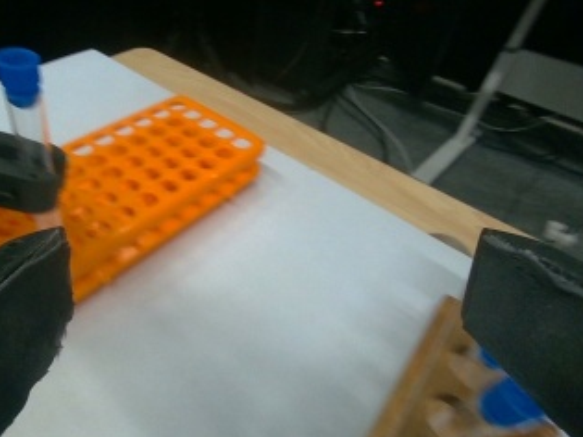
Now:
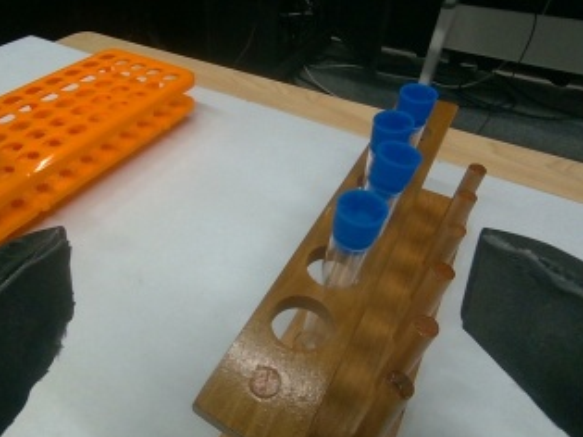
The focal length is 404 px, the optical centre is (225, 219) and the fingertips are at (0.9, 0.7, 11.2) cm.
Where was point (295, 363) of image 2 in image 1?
out of view
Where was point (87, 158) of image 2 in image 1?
[155, 228]
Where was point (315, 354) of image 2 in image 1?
out of view
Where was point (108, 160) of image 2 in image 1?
[171, 229]
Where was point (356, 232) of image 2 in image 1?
out of view
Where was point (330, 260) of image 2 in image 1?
out of view
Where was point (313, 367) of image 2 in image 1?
out of view
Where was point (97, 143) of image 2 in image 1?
[166, 216]
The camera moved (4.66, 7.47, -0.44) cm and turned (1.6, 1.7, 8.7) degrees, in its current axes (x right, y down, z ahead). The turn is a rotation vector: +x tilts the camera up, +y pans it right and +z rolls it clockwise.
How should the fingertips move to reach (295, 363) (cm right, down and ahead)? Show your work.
In image 1: out of view, so can't triangulate
Depth by eye ~ 13.3 cm
Right of the camera = (x - centre x) * depth / focal length = (295 - 225) * 13.3 / 404 = 2.3 cm
Down from the camera = (y - centre y) * depth / focal length = (363 - 219) * 13.3 / 404 = 4.7 cm
Offset = (right, down, depth) - fingertips = (2.3, 4.7, 13.3) - (0.9, 0.7, 11.2) = (1.4, 4.0, 2.1) cm
Between the fingers? no
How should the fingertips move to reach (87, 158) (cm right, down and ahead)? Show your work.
In image 1: (155, 228)
Lens distortion: small
Without the rotation = (155, 228) rotated by (-1.6, -1.7, -8.7) degrees = (146, 251)
Shift in y = 251 - 158 = 93 px
Pixels from centre = 251 - 219 = 32 px
Depth = (focal length * move down - pixels from centre * move ahead) / shift = (404 * 7.47 - 32 * (-0.44)) / 93 = (3017.88 - (-14.08)) / 93 = 3031.96 / 93 = 32.6 cm
Right of the camera = (x - centre x) * depth / focal length = (87 - 225) * 32.6 / 404 = -11.1 cm
Down from the camera = (y - centre y) * depth / focal length = (158 - 219) * 32.6 / 404 = -4.9 cm
Offset = (right, down, depth) - fingertips = (-11.1, -4.9, 32.6) - (0.9, 0.7, 11.2) = (-12.0, -5.6, 21.4) cm
Between the fingers? no
